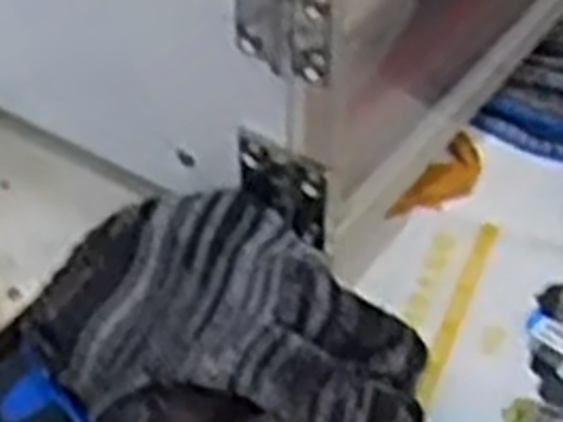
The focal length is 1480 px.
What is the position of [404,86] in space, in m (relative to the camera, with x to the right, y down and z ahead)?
(0.052, -0.053, 0.629)

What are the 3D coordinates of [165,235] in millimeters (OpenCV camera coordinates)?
(-40, 8, 518)

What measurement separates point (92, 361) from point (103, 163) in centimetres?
11.2

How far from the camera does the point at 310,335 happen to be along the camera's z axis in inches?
19.01

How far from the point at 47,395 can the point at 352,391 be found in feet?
0.358

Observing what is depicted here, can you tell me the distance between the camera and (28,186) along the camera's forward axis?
2.003 ft

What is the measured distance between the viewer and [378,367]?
501 mm

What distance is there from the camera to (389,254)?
566 mm

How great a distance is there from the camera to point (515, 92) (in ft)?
2.110

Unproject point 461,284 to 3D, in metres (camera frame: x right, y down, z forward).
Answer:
(0.070, 0.029, 0.572)

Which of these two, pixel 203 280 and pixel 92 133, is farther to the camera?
pixel 92 133

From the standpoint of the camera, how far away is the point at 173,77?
1.733ft

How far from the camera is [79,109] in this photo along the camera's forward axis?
1.892ft

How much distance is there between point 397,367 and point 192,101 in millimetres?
119

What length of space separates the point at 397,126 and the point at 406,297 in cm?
8.7

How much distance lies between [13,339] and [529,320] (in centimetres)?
18.8

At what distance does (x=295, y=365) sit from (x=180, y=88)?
112 mm

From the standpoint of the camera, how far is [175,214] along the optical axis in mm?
524

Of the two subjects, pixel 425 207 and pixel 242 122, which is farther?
pixel 425 207

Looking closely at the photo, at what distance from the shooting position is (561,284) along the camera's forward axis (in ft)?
1.863

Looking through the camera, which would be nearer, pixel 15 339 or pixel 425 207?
pixel 15 339
